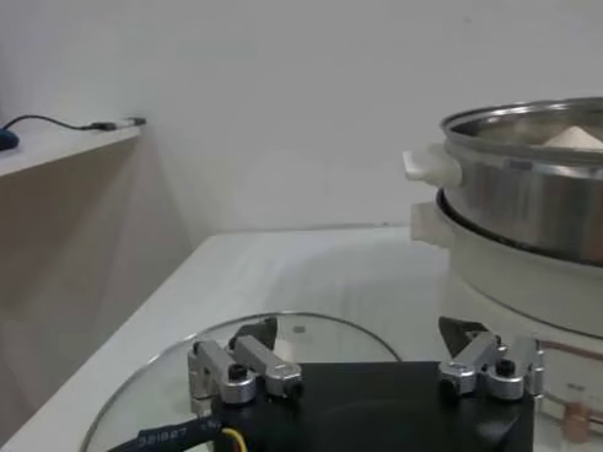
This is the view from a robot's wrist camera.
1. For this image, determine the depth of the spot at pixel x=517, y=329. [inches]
I'd say 11.7 inches.
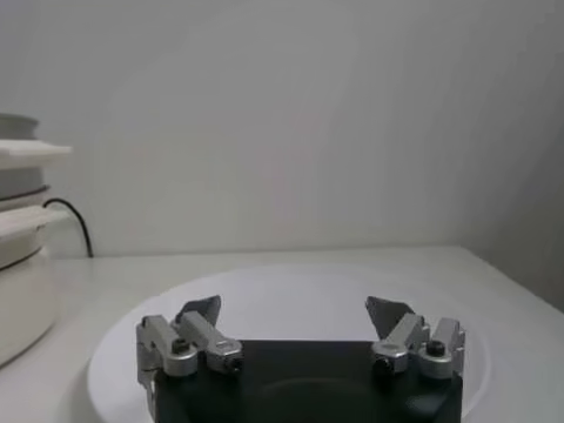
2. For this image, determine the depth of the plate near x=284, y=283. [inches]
I'd say 18.6 inches.
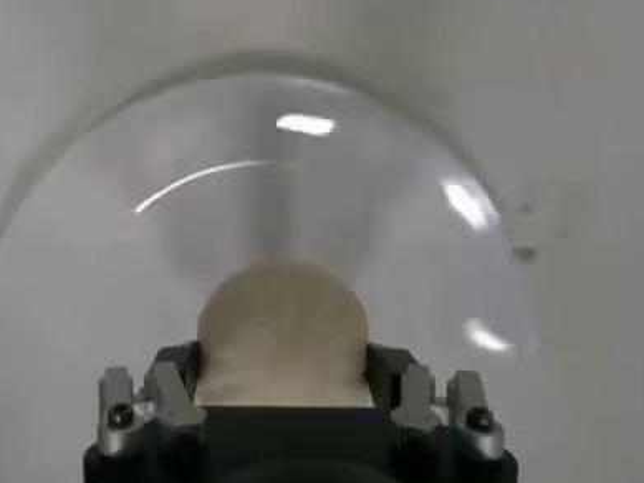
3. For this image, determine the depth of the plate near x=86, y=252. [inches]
I'd say 11.6 inches.
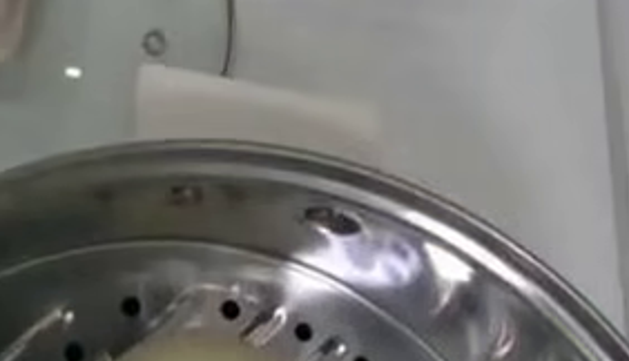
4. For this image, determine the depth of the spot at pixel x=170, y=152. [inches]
I'd say 9.5 inches.
